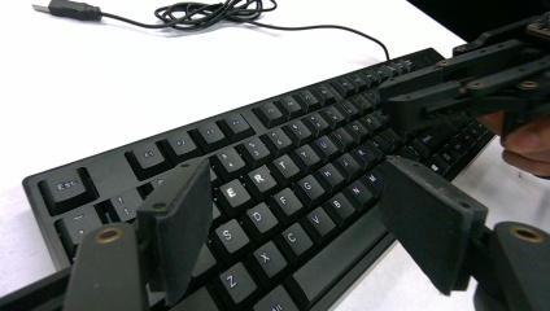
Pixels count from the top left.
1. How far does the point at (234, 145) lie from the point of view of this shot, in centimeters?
17.3 centimeters.
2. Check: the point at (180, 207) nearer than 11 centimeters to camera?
Yep.
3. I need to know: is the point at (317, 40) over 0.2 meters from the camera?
Yep.
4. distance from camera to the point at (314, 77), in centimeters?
27.8 centimeters.
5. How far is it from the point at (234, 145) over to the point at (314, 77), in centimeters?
14.3 centimeters.
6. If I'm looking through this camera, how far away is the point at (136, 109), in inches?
7.6 inches.
